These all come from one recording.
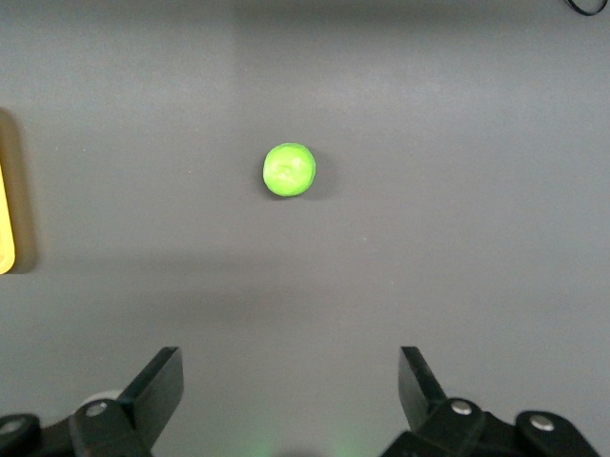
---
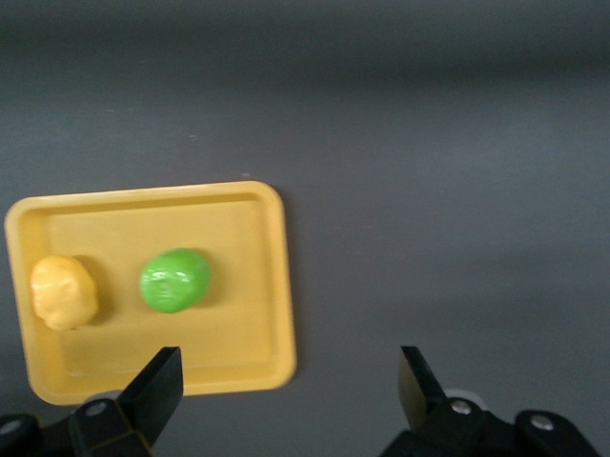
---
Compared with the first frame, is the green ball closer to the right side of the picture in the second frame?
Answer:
No
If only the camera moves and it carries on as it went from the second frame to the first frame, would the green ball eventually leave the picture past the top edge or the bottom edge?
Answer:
The top edge
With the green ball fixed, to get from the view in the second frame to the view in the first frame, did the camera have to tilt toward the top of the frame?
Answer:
No
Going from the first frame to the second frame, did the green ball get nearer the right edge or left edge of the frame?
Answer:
Left edge
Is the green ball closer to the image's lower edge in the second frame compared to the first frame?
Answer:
Yes
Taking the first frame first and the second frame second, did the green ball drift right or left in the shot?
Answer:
Left
